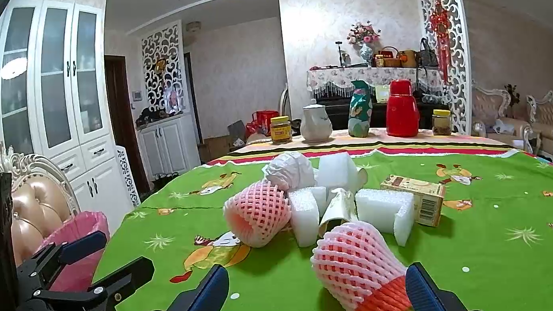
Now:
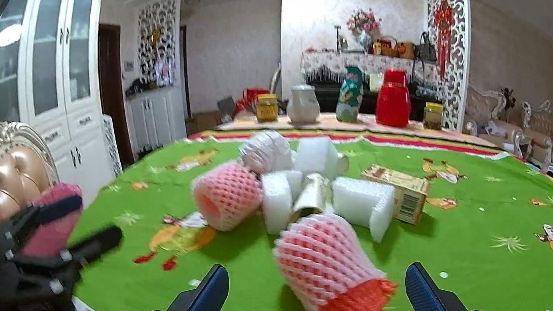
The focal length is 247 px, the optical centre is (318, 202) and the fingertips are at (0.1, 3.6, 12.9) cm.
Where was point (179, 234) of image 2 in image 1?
[212, 253]
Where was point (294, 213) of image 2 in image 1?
[322, 226]
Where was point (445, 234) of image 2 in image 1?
[463, 233]
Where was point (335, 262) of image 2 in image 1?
[368, 263]
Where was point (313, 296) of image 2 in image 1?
[351, 295]
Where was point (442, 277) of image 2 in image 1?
[464, 271]
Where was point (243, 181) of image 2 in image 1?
[272, 199]
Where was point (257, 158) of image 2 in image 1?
[282, 177]
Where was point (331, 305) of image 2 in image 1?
[367, 301]
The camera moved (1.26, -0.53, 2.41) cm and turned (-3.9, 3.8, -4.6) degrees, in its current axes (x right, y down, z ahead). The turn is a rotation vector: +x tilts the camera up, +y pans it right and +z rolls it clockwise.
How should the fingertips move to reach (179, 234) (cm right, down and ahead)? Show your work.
Same point in image 1: (212, 253)
Lens distortion: too large to triangulate
Estimated depth: about 30.1 cm
Right of the camera: about -19.2 cm
Down from the camera: about 4.4 cm
From the fingertips = (right, down, depth) - fingertips = (-19.2, 4.4, 30.1) - (0.1, 3.6, 12.9) = (-19.3, 0.8, 17.2) cm
Between the fingers? no
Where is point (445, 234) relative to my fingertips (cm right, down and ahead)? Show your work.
Same point in image 1: (463, 233)
Lens distortion: too large to triangulate
Estimated depth: about 31.0 cm
Right of the camera: about 17.8 cm
Down from the camera: about 4.5 cm
From the fingertips = (right, down, depth) - fingertips = (17.8, 4.5, 31.0) - (0.1, 3.6, 12.9) = (17.7, 0.9, 18.1) cm
Between the fingers? no
